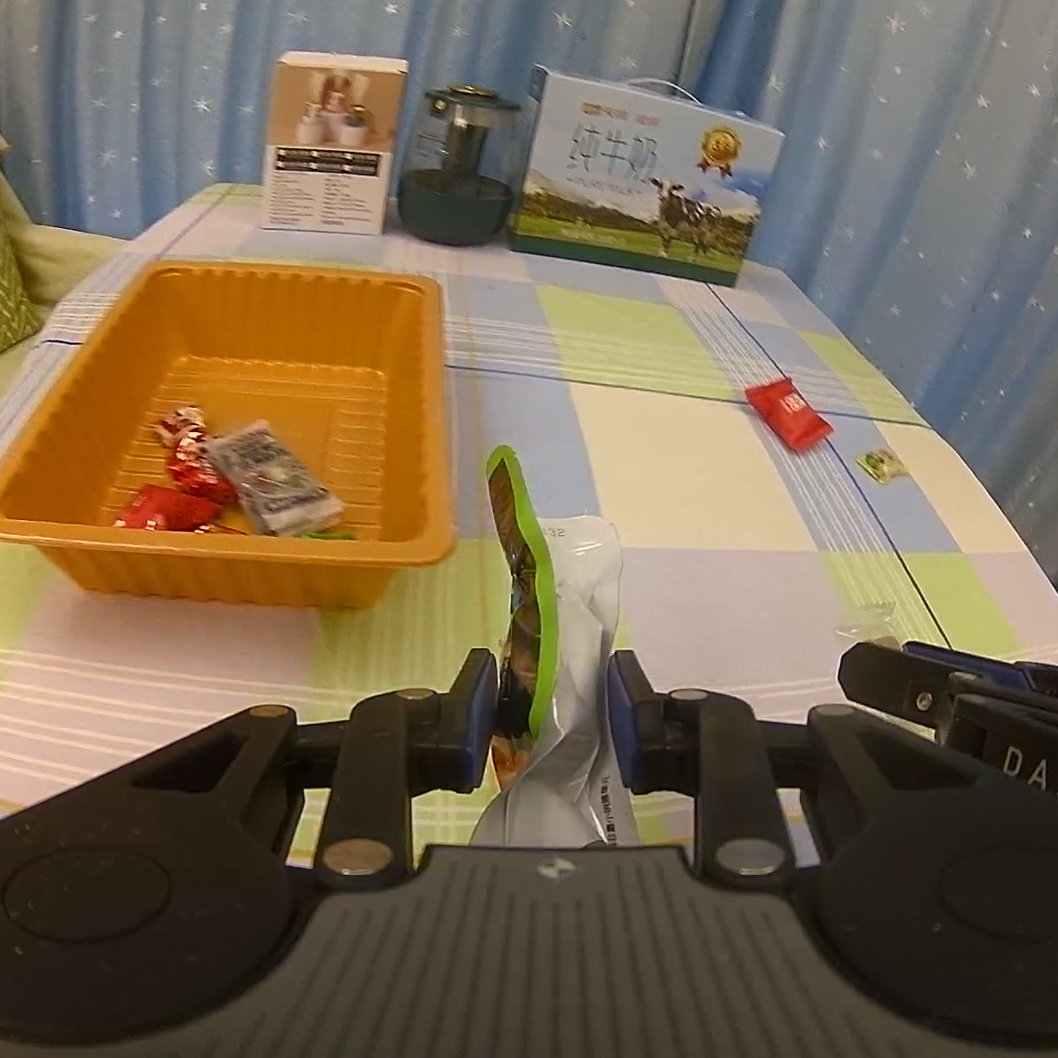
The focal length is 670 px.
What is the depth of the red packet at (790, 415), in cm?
54.3
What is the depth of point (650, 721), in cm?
10.3
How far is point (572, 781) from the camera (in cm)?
13.0
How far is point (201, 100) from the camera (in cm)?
85.6
